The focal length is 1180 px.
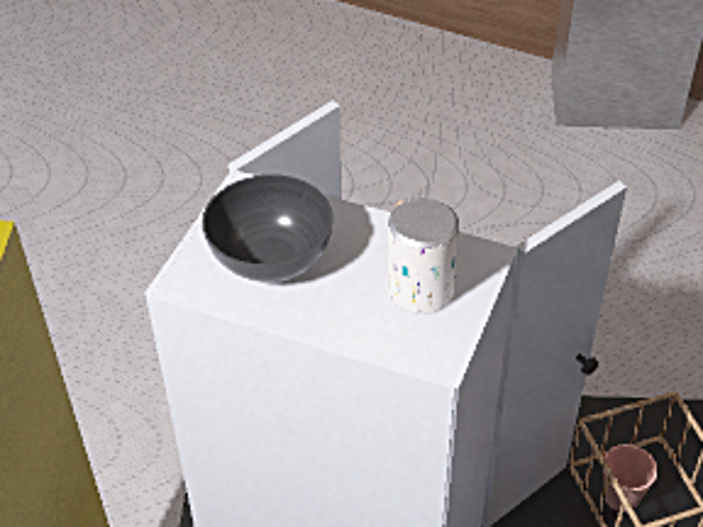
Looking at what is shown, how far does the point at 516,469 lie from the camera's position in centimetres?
172.2

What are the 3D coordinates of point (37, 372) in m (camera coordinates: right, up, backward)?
(-0.492, -0.172, -1.877)

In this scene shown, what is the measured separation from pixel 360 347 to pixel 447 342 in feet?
0.308

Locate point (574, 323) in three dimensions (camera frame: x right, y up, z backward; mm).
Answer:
(297, -80, -1553)

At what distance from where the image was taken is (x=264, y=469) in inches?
57.91

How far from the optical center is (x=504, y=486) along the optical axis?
1.730 meters

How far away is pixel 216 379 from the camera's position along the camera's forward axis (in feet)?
4.490

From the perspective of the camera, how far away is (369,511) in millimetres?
1445

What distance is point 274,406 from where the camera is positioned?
1.361m

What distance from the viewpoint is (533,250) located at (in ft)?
4.441

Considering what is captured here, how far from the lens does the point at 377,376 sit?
4.086 ft

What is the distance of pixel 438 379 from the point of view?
1.218 meters

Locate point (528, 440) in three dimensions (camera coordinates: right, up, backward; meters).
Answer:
(0.256, -0.256, -1.687)
